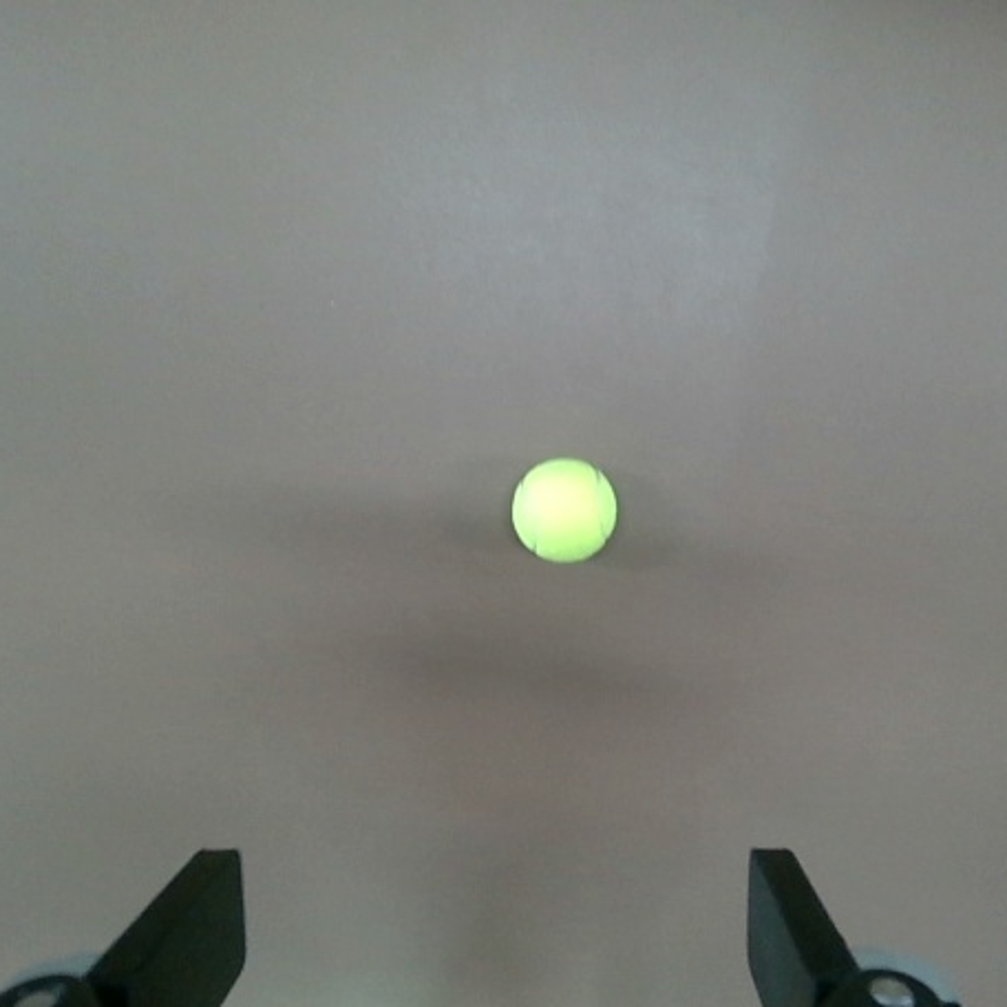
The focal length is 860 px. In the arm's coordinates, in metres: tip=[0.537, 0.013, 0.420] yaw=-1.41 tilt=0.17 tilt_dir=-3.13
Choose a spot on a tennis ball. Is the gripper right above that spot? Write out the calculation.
Tennis ball: pixel (562, 506)
Where the gripper would land: (549, 491)
Error right in the picture ≈ 0.008 m
Error up in the picture ≈ -0.009 m
Picture right, in the arm's axes = (cos(yaw), sin(yaw)) = (cos(-1.41), sin(-1.41)) = (0.160, -0.987)
Picture up, in the arm's axes = (-sin(yaw), cos(yaw)) = (0.987, 0.160)
Move = error right * picture right + error up * picture up = 0.008 * (0.160, -0.987) + (-0.009) * (0.987, 0.160) = (-0.008, -0.009) m
New position = tip + move = (0.537, 0.013) + (-0.008, -0.009) = (0.529, 0.004) m
Length of the move = sqrt((-0.008)^2 + (-0.009)^2) = 0.012 m
Lined up (within 0.02 m)? 0.012 < 0.02, so yes
